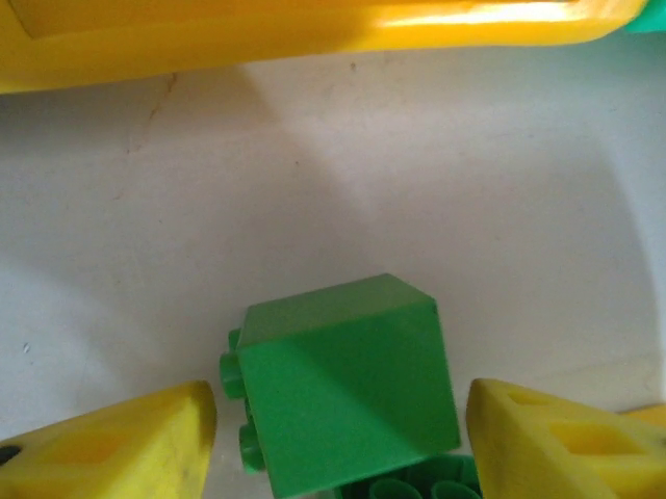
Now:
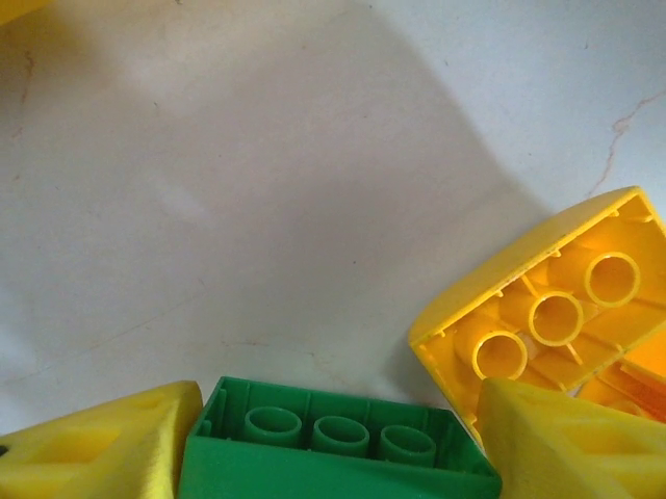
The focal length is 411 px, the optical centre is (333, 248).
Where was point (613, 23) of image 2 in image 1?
out of view
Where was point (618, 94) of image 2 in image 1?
out of view
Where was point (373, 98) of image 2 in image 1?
[508, 222]
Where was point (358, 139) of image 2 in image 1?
[484, 257]
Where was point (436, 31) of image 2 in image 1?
[580, 176]
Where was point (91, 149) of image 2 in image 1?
[212, 190]
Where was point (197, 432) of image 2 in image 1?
on the gripper
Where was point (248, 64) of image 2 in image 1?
[403, 153]
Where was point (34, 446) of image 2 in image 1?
on the gripper
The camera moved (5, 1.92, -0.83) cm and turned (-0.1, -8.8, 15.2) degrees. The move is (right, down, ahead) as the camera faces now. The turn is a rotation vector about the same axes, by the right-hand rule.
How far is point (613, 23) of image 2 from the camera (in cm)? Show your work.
Same point in image 1: out of view, so can't triangulate
Depth ≈ 11.1 cm
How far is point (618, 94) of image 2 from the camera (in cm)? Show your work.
Same point in image 1: out of view, so can't triangulate
Depth ≈ 11.3 cm
